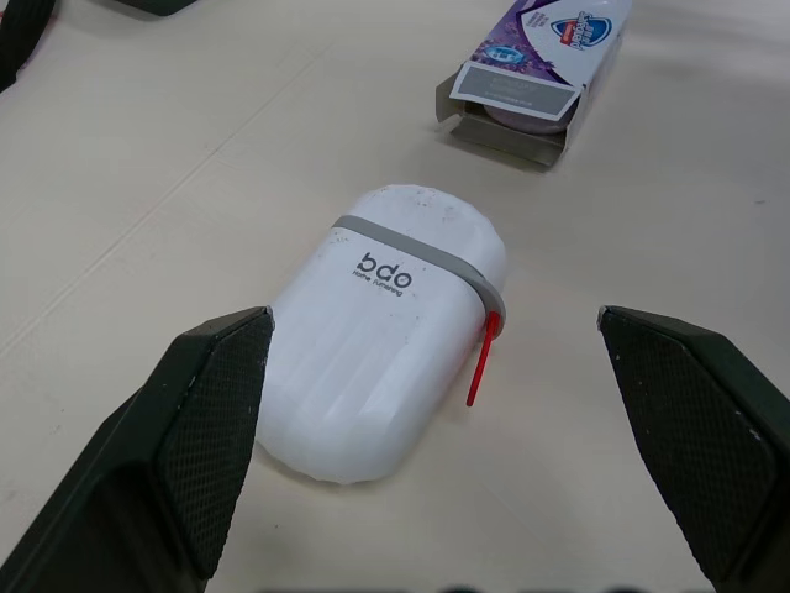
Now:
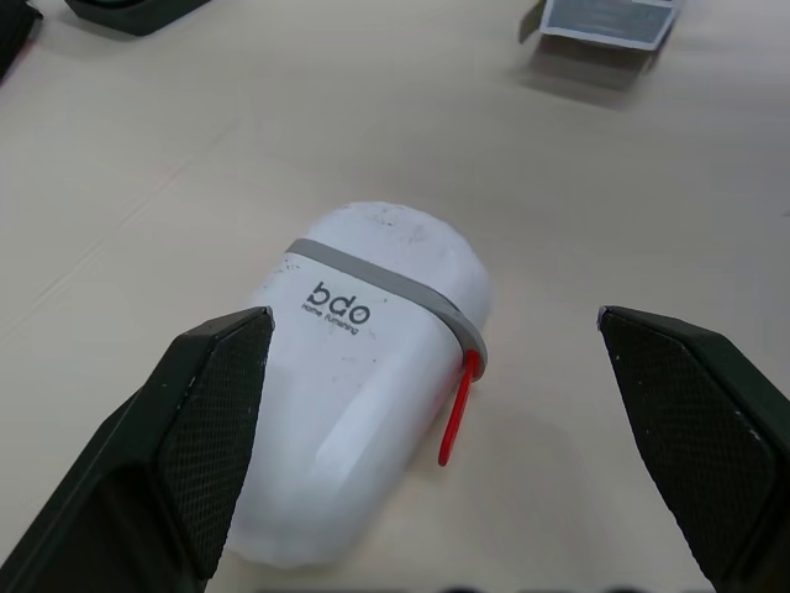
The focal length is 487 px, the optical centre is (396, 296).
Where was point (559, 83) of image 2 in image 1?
hidden
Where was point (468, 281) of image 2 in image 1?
[491, 253]
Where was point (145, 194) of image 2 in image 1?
[181, 171]
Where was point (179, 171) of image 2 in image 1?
[212, 149]
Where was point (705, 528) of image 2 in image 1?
on the gripper
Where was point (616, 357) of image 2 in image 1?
on the gripper
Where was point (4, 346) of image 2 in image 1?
[65, 309]
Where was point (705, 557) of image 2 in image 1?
on the gripper
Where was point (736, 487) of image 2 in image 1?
on the gripper
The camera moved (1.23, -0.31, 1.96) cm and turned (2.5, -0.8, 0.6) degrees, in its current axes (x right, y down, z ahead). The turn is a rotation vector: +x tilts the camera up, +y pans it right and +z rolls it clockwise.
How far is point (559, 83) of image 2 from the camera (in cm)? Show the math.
Match in image 1: hidden, so can't triangulate
Depth by eye ≈ 24.4 cm
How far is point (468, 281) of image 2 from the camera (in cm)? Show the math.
Match in image 1: (491, 253)
Lens distortion: small
With the camera's turn undone = (491, 253) rotated by (-2.5, 0.8, -0.6) degrees = (497, 273)
Disparity in x = 497 - 468 = 29 px
Pixels from centre = 497 - 396 = 101 px
Depth = (focal length · move right - pixels from centre · move ahead) / disparity = (487 · 1.23 - 101 · 1.96) / 29 = (599.01 - 197.96) / 29 = 401.05 / 29 = 13.8 cm
